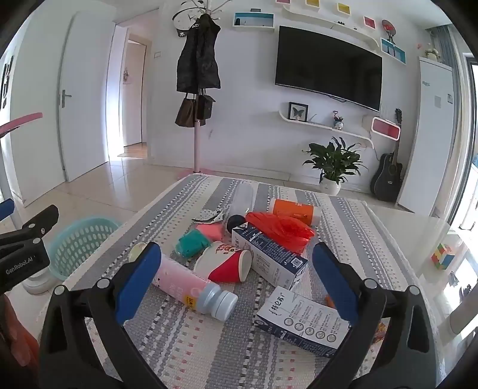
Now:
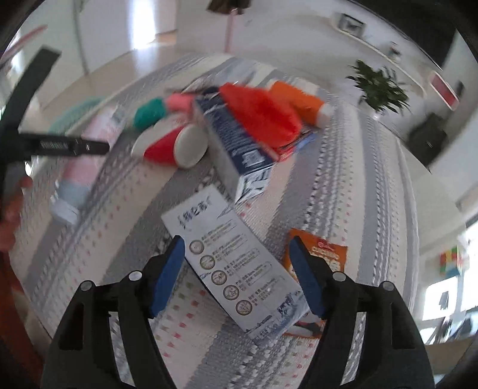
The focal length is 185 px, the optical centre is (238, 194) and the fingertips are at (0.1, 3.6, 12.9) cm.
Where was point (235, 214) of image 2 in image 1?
[301, 296]
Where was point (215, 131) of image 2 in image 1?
[265, 252]
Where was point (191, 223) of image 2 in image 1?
[279, 310]
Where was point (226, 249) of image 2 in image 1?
[305, 316]
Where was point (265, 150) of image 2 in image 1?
[298, 255]
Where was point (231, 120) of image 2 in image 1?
[271, 242]
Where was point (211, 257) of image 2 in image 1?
[299, 323]
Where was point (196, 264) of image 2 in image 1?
[293, 330]
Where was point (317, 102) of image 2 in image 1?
[310, 208]
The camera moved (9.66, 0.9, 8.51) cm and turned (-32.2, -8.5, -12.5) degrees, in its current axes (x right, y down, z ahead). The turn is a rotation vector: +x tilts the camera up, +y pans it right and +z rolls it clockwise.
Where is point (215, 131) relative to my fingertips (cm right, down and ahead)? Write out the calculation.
Same point in image 1: (265, 252)
Lens distortion: small
Without the rotation = (265, 252) rotated by (32.2, 8.5, 12.5) degrees = (292, 154)
Parallax in x = 292 - 215 = 77 px
Pixels from centre = 292 - 238 = 54 px
Depth = (focal length * move right - pixels from centre * move ahead) / parallax = (185 * 9.66 - 54 * 8.51) / 77 = (1787.1 - 459.54) / 77 = 1327.56 / 77 = 17.2 cm
Right of the camera ≈ -2.3 cm
Down from the camera ≈ -6.1 cm
Offset = (right, down, depth) - fingertips = (-2.3, -6.1, 17.2) - (0.1, 3.6, 12.9) = (-2.4, -9.7, 4.3) cm
If I closed now, would that point be between the fingertips? no
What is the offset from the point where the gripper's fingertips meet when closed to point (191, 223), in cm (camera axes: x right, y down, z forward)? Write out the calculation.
Same point in image 1: (279, 310)
Lens distortion: noticeable, but triangulation still works here
Without the rotation = (279, 310) rotated by (32.2, 8.5, 12.5) degrees = (287, 204)
Parallax in x = 287 - 191 = 96 px
Pixels from centre = 287 - 238 = 49 px
Depth = (focal length * move right - pixels from centre * move ahead) / parallax = (185 * 9.66 - 49 * 8.51) / 96 = (1787.1 - 416.99) / 96 = 1370.11 / 96 = 14.3 cm
Right of the camera ≈ -3.8 cm
Down from the camera ≈ 2.4 cm
Offset = (right, down, depth) - fingertips = (-3.8, 2.4, 14.3) - (0.1, 3.6, 12.9) = (-3.9, -1.2, 1.4) cm
If I closed now, would that point be between the fingertips? no
